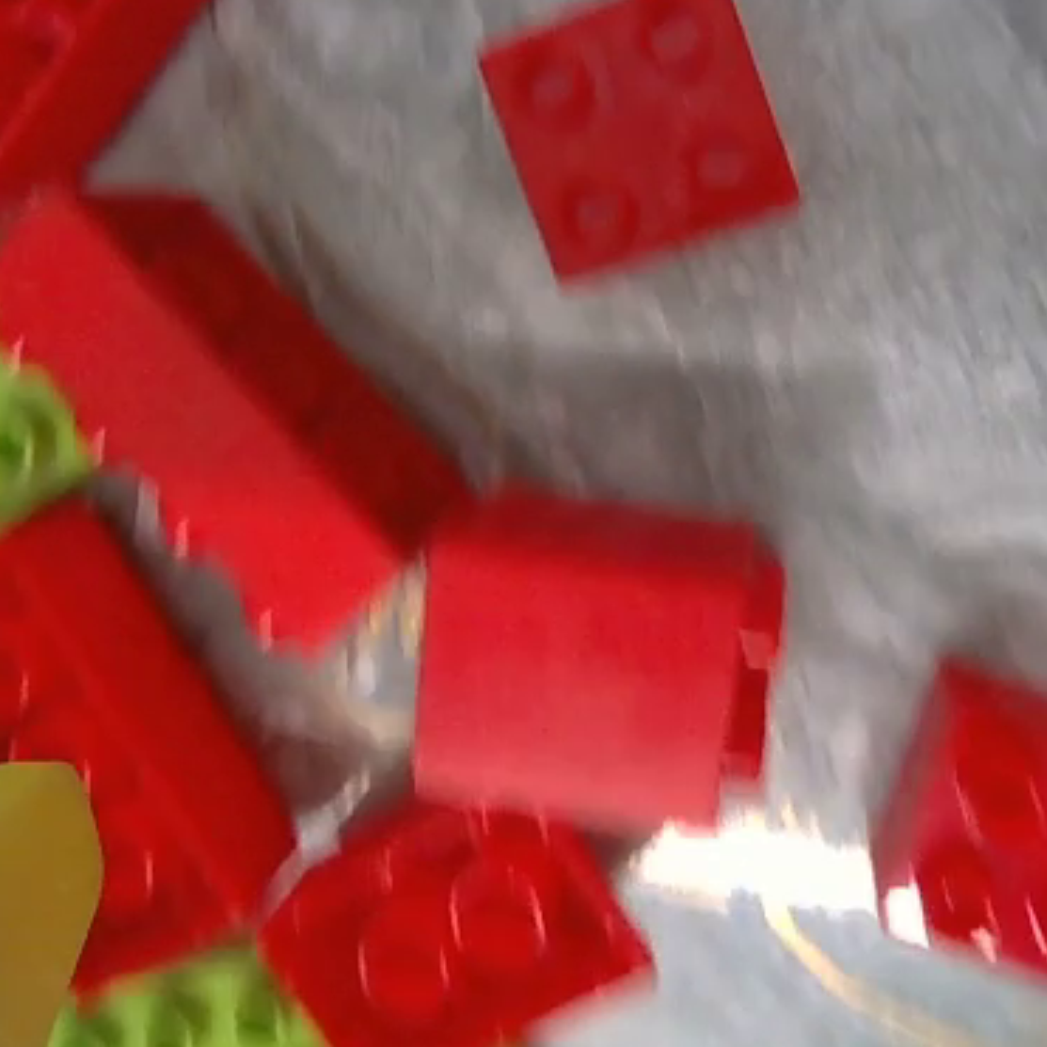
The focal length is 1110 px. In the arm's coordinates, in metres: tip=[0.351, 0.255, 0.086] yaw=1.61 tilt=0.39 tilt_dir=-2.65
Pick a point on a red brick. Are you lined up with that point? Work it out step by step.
Red brick: pixel (588, 670)
Spot straight below the gripper: (685, 666)
Error right in the image ≈ -0.012 m
Error up in the image ≈ -0.001 m
Image right, in the arm's axes = (cos(yaw), sin(yaw)) = (cos(1.61), sin(1.61)) = (-0.039, 0.999)
Image up, in the arm's axes = (-sin(yaw), cos(yaw)) = (-0.999, -0.039)
Move = error right × image right + error up × image up = -0.012 × (-0.039, 0.999) + (-0.001) × (-0.999, -0.039) = (0.001, -0.012) m
Target = tip + move = (0.351, 0.255) + (0.001, -0.012) = (0.352, 0.243) m
Length of the move = √(0.001² + (-0.012)²) = 0.012 m
Lined up (within 0.02 m)? 0.012 < 0.02, so yes
